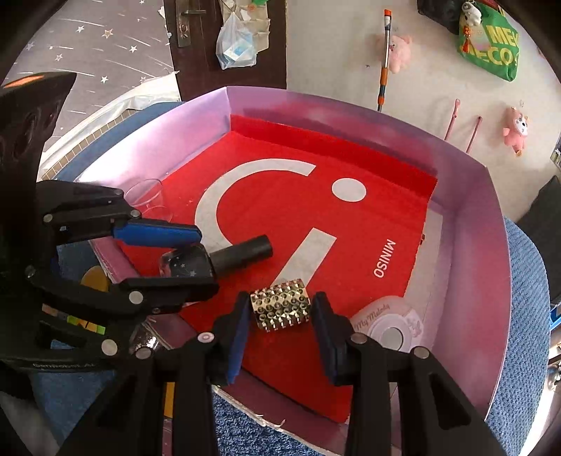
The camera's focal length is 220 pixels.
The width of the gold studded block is three centimetres.
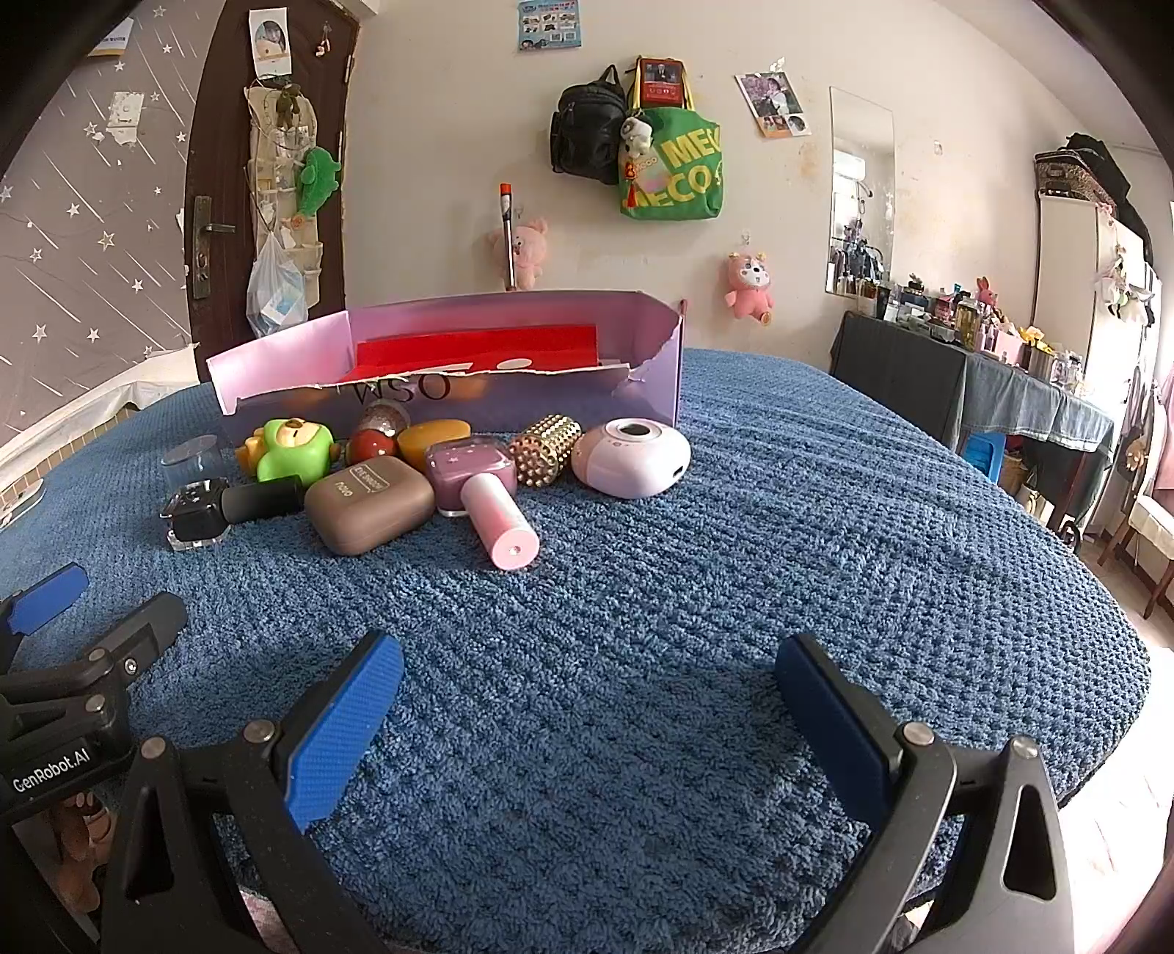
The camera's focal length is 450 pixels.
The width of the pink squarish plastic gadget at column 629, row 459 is five centimetres.
